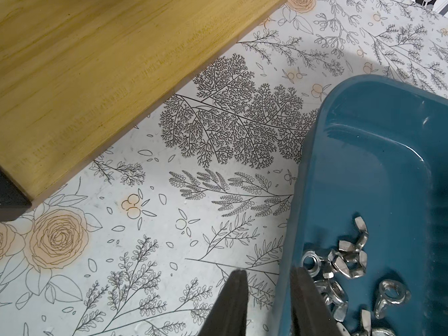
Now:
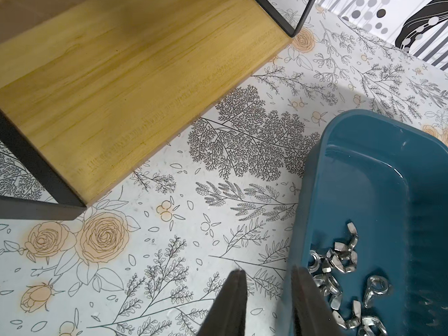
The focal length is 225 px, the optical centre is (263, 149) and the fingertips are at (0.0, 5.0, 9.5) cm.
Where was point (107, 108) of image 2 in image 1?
[57, 85]
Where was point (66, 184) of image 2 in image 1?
[6, 177]
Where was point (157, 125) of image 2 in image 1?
[119, 104]
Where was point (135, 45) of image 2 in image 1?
[92, 7]
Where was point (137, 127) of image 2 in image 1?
[94, 107]
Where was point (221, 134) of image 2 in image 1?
[200, 113]
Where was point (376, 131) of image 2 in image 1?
[390, 104]
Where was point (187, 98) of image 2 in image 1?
[155, 70]
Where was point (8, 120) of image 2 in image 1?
out of view
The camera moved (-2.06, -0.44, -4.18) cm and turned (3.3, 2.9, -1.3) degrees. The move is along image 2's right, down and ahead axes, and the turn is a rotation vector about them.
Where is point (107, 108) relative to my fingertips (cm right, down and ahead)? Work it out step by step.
Match in image 1: (57, 85)
Lens distortion: small
Corrected for the turn = (57, 85) rotated by (-3.3, -2.9, 1.3) degrees = (40, 91)
Shift in x = 40 − 107 = -67 px
Pixels from centre = 40 − 263 = -223 px
Depth = (focal length × move right − pixels from centre × move ahead) ÷ shift = (225 × (-2.06) − (-223) × (-4.18)) ÷ (-67) = (-463.5 − 932.14) ÷ (-67) = -1395.64 ÷ (-67) = 20.8 cm
Right of the camera ≈ -14.4 cm
Down from the camera ≈ -3.5 cm
From the fingertips = (right, down, depth) − fingertips = (-14.4, -3.5, 20.8) − (0.0, 5.0, 9.5) = (-14.4, -8.5, 11.3) cm
Would the fingertips close on that exact spot? no
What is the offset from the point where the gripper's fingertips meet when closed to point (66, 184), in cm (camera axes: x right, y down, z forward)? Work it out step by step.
Match in image 1: (6, 177)
Lens distortion: small
Corrected for the turn = (6, 177) rotated by (-3.3, -2.9, 1.3) degrees = (-25, 186)
Shift in x = -25 − 66 = -91 px
Pixels from centre = -25 − 263 = -288 px
Depth = (focal length × move right − pixels from centre × move ahead) ÷ shift = (225 × (-2.06) − (-288) × (-4.18)) ÷ (-91) = (-463.5 − 1203.84) ÷ (-91) = -1667.34 ÷ (-91) = 18.3 cm
Right of the camera ≈ -16.1 cm
Down from the camera ≈ 2.6 cm
From the fingertips = (right, down, depth) − fingertips = (-16.1, 2.6, 18.3) − (0.0, 5.0, 9.5) = (-16.1, -2.4, 8.8) cm
Would the fingertips close on that exact spot? no
